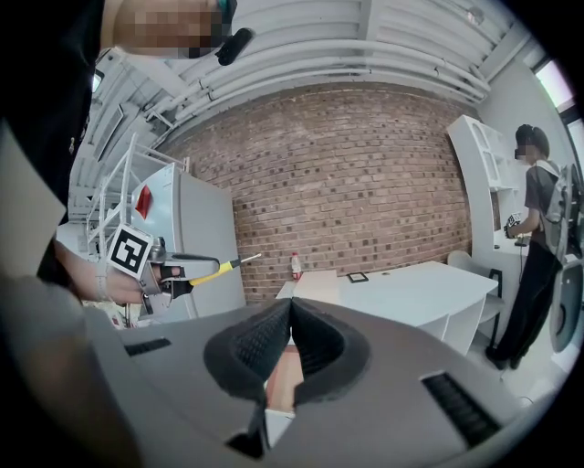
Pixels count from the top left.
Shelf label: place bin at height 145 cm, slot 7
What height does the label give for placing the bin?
145 cm

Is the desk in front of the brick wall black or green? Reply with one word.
White

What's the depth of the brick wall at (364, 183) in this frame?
37.0 inches.

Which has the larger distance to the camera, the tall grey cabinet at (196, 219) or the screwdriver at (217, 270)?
The tall grey cabinet.

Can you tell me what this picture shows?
It is a wide fisheye view past a dark gripper into a room with a brick wall, a white desk, tall pale furniture, a tool held at the left and a person standing at the right.

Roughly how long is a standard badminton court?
A standard badminton court is about 13.4 metres long.

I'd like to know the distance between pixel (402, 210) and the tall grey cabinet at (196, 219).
54.9 inches.

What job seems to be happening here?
Handling a screwdriver with grippers

